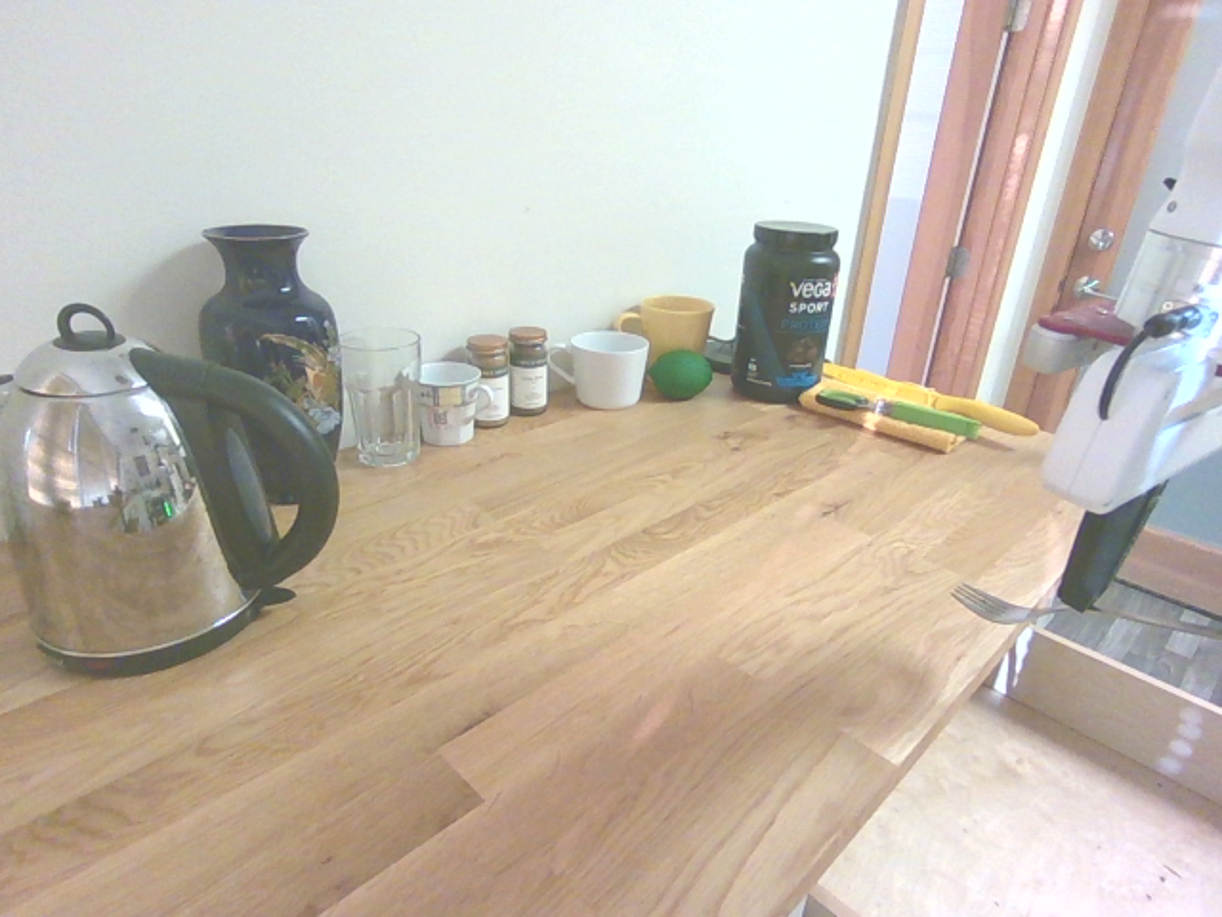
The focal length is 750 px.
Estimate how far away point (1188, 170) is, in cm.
36.5
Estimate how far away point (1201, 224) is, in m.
0.355
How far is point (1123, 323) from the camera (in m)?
0.396
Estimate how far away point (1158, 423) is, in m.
0.346
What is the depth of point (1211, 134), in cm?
34.9
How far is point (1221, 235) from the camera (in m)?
0.348
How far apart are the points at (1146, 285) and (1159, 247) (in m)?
0.019
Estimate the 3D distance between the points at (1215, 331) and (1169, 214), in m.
0.065
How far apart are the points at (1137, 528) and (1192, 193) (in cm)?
18.8
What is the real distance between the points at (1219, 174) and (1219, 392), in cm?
11.8
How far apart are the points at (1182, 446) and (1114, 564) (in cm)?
8.7
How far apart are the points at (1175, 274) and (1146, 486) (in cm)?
10.6
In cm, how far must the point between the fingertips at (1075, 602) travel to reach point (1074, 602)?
0.8
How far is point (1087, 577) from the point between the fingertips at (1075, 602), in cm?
2.7
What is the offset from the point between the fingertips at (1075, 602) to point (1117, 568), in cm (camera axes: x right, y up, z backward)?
1.3, 2.5, 2.0
